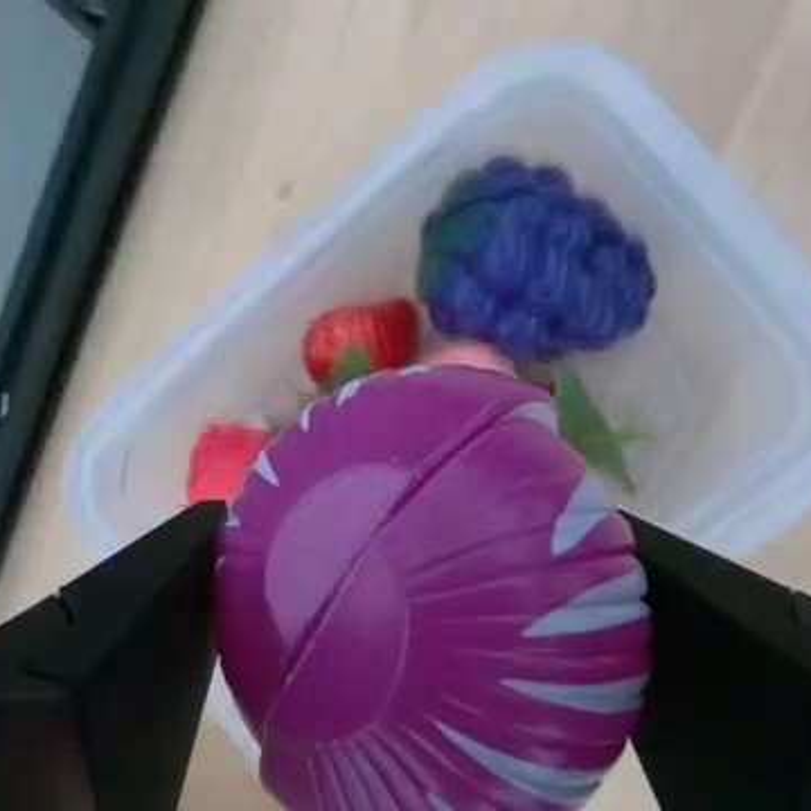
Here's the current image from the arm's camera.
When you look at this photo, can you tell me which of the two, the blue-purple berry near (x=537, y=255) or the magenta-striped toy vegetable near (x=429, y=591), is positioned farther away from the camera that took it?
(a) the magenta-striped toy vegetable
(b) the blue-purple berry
b

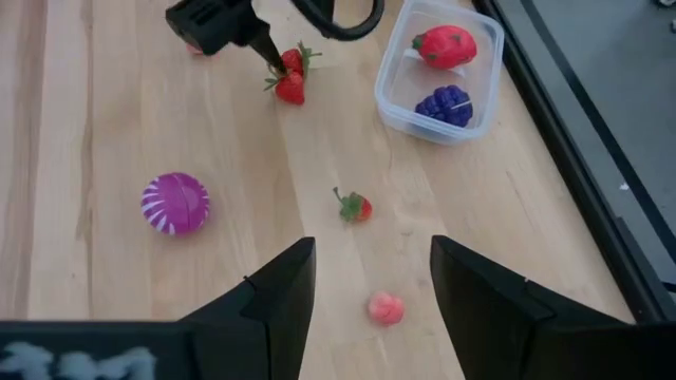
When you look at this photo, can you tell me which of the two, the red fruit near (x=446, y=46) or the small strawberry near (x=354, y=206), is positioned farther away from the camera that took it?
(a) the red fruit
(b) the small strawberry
a

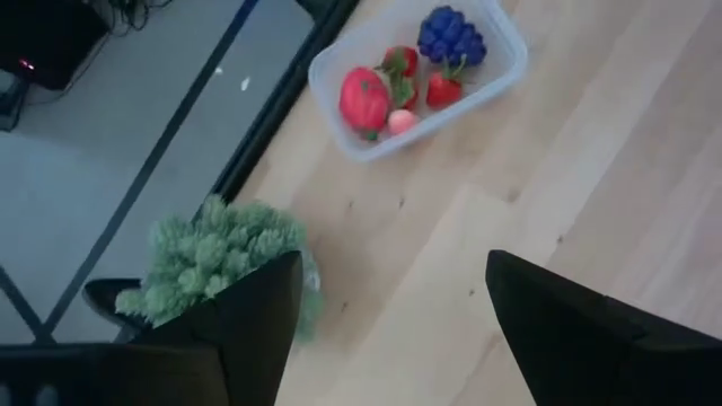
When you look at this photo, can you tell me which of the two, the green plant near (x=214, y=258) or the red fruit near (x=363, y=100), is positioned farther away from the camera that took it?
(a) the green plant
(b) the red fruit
b

